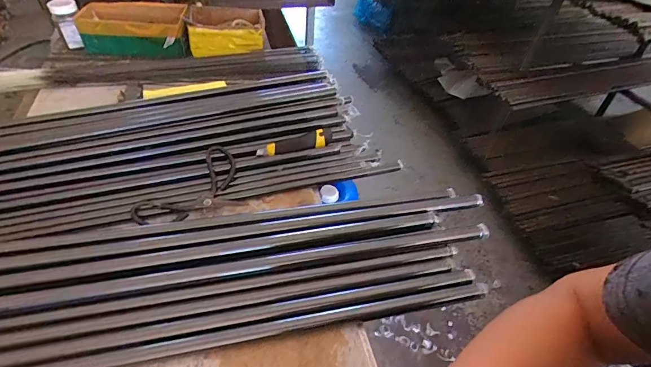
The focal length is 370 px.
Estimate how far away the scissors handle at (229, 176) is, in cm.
68.3
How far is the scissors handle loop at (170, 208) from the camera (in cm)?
62.0
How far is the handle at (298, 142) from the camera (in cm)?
76.0
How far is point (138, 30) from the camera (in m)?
0.97
